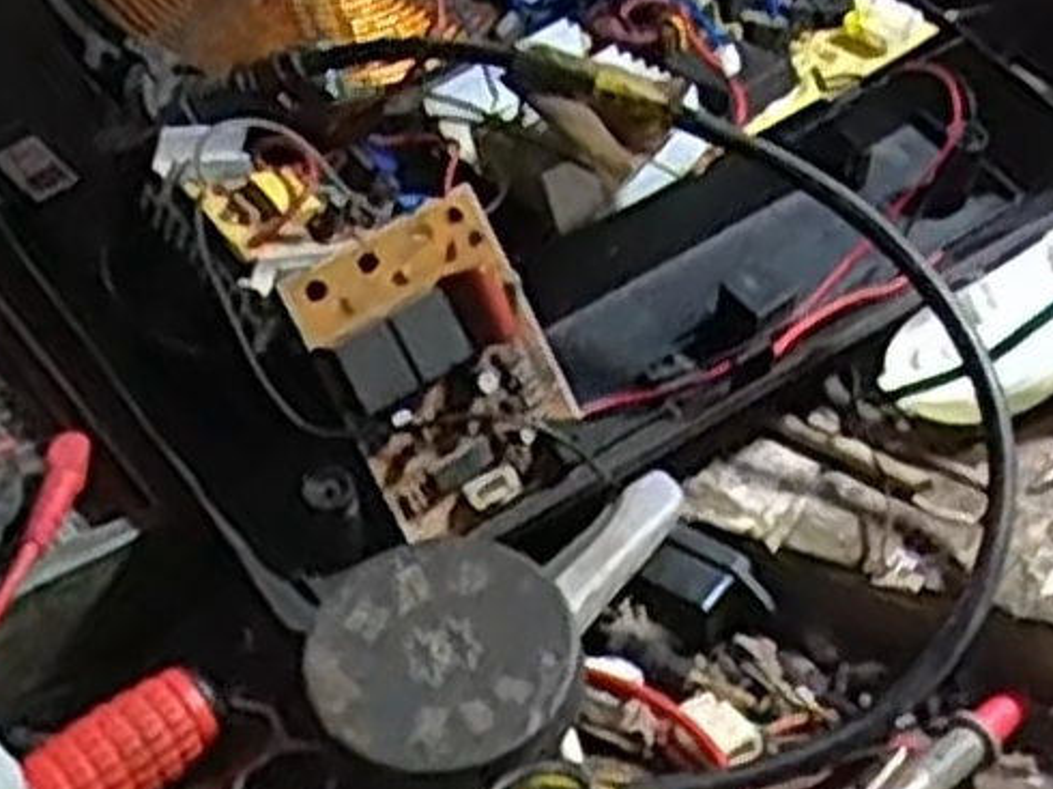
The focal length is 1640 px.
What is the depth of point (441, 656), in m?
0.348
